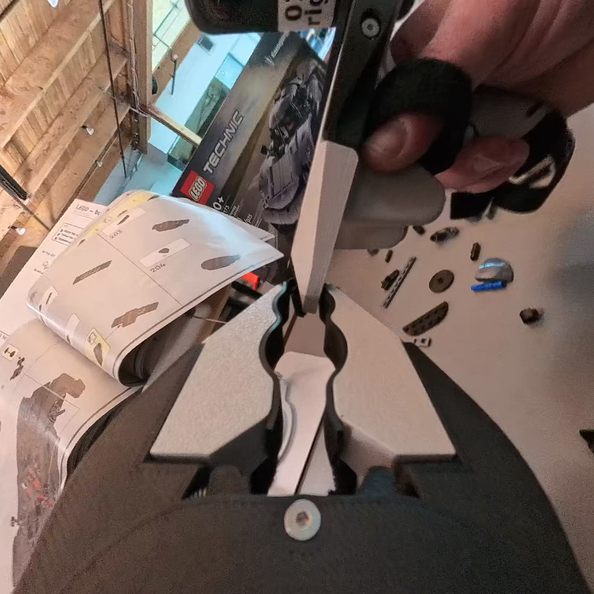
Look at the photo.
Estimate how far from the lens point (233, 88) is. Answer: About 0.500m.
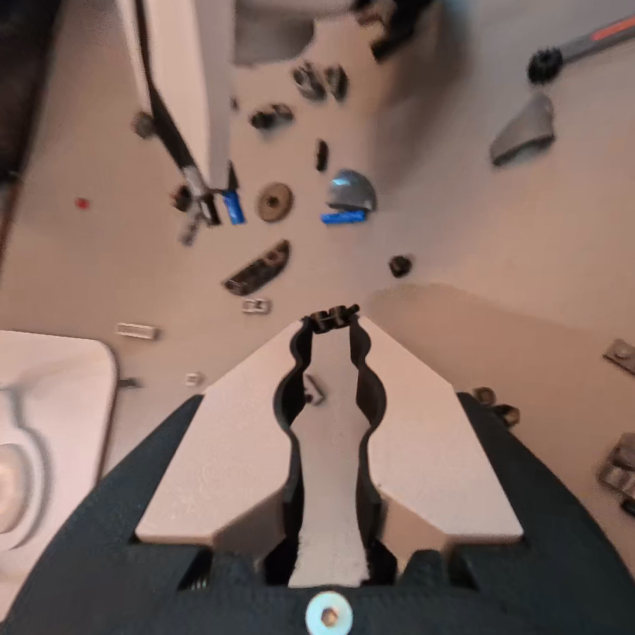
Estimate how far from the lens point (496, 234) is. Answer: About 0.171m.
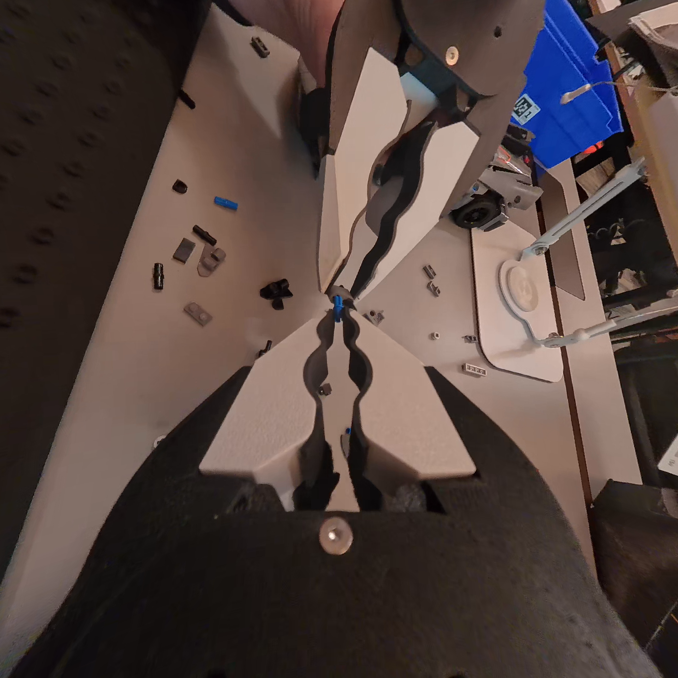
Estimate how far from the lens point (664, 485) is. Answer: About 0.886m.
